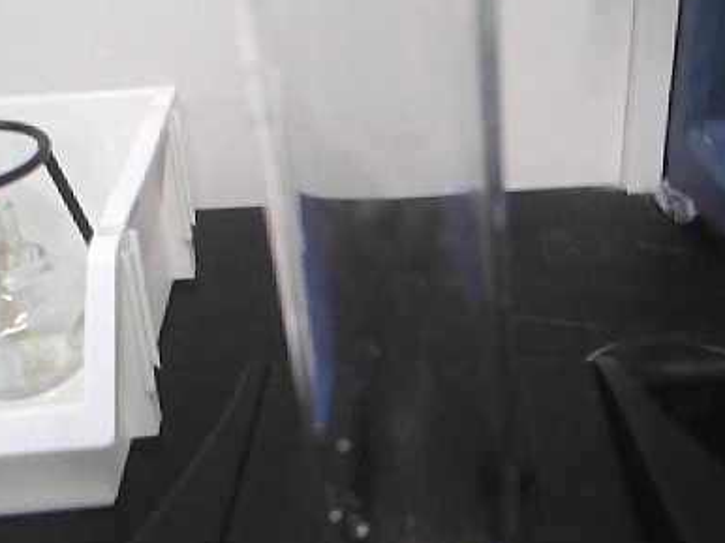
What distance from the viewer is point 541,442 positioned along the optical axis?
9.4cm

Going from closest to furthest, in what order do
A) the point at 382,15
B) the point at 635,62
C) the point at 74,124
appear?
the point at 382,15 → the point at 74,124 → the point at 635,62

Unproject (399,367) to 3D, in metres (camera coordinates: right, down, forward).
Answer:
(0.004, 0.009, 0.091)

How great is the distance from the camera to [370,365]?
0.091 m

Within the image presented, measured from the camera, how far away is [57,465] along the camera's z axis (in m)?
0.407

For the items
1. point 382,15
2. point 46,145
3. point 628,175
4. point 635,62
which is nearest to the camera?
point 382,15

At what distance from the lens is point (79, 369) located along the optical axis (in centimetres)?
49.6

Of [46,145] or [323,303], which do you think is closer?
[323,303]

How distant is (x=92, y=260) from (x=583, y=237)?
0.320 metres

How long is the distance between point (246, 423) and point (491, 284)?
0.031 metres

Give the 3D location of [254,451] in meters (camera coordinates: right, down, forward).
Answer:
(-0.011, 0.018, 0.097)

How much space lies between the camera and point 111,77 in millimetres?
605

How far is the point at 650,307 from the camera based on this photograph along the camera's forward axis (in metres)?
0.520

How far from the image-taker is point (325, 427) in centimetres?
9.2

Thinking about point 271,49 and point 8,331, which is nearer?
point 271,49

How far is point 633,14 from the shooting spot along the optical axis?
0.583 m

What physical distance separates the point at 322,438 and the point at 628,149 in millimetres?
576

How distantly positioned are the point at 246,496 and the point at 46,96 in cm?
50.5

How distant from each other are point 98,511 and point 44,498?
2.3cm

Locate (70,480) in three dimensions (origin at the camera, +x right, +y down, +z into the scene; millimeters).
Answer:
(-121, 86, 414)

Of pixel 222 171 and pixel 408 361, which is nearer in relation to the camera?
pixel 408 361

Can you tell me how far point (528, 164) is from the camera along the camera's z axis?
2.101ft

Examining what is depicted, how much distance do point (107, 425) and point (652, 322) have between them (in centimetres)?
28.9
